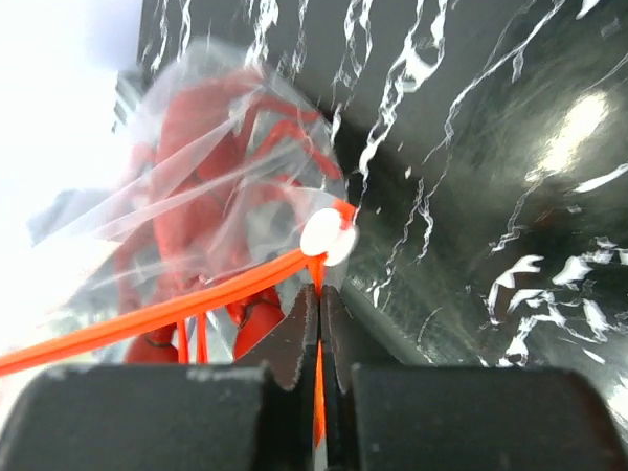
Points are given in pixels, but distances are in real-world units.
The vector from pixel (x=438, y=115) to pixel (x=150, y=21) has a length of 384 mm.
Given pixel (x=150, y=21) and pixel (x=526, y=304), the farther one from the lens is pixel (x=150, y=21).
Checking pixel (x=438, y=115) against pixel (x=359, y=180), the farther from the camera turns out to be pixel (x=359, y=180).
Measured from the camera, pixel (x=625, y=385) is 157 mm away.
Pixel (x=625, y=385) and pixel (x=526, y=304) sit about 47 mm from each other.
